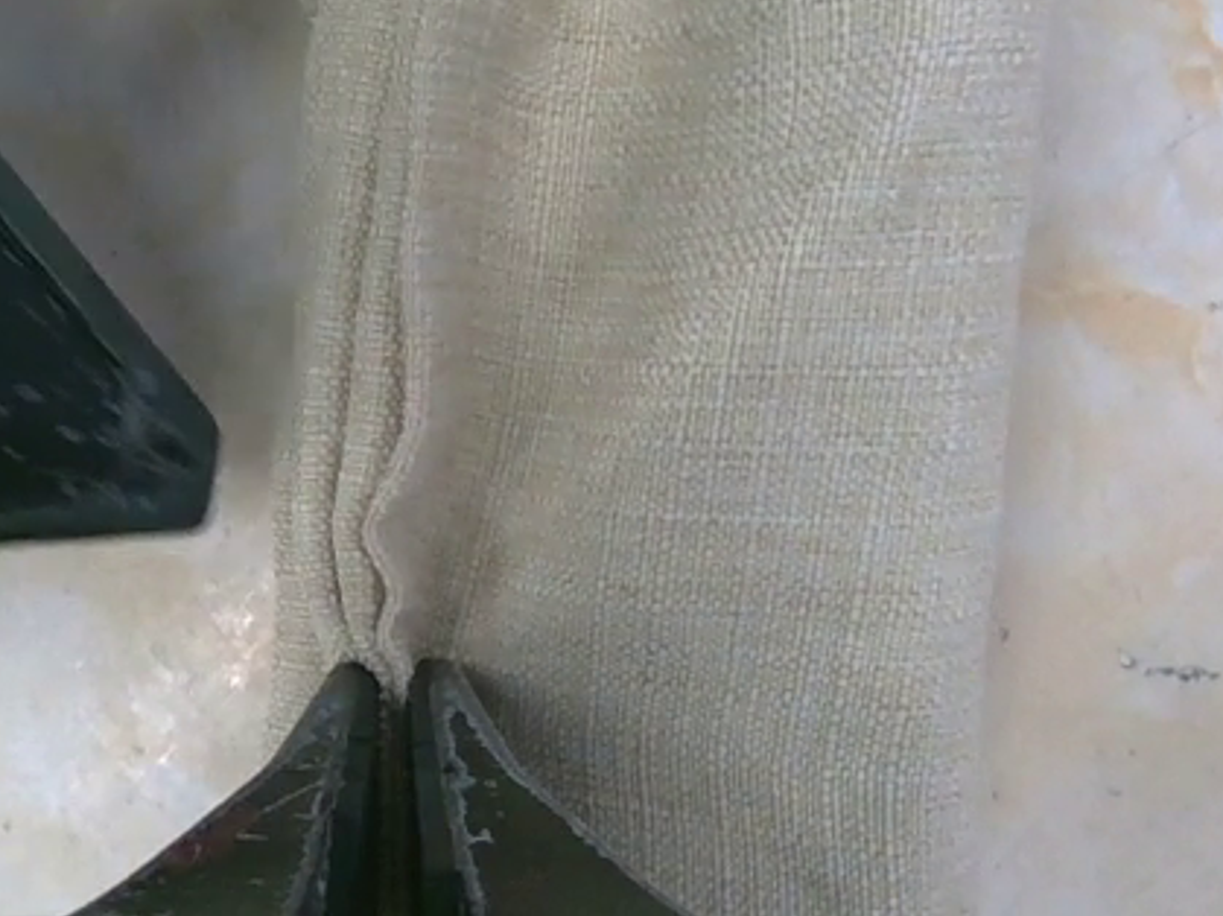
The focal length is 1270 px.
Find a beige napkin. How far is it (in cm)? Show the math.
Position in the image: (666, 86)
Endpoints: (305, 377), (1005, 377)
Span in pixels = 1005 - 305 = 700 px
True span ≈ 7.7 cm
Depth = focal length × true span / span in pixels = 1270 × 7.7 / 700 = 14.0 cm
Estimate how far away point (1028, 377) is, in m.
0.15
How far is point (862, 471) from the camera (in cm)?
13.4
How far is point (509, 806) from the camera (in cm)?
9.9
